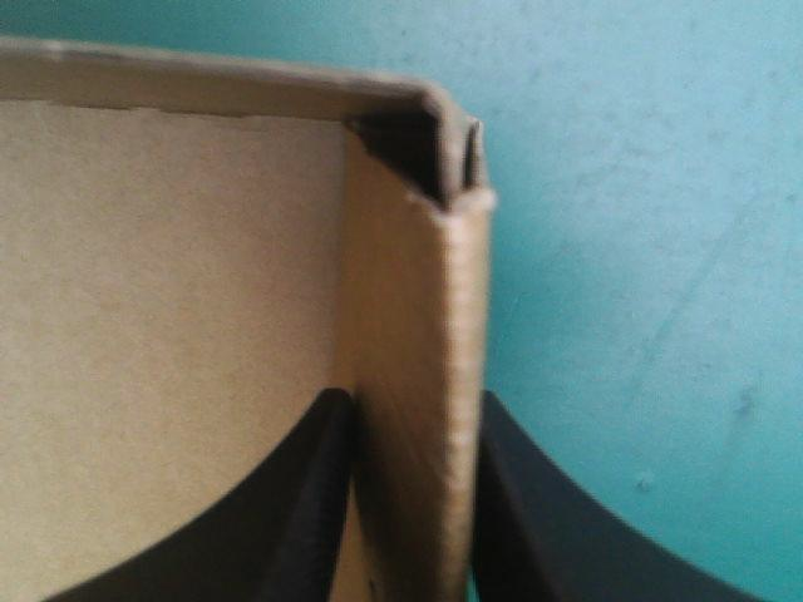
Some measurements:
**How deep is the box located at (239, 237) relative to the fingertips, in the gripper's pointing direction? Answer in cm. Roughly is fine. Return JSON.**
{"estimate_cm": 4}

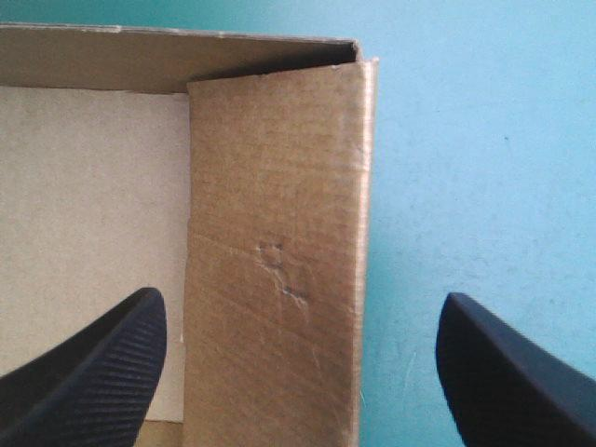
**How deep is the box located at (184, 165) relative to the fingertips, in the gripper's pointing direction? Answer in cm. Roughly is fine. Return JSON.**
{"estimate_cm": 14}

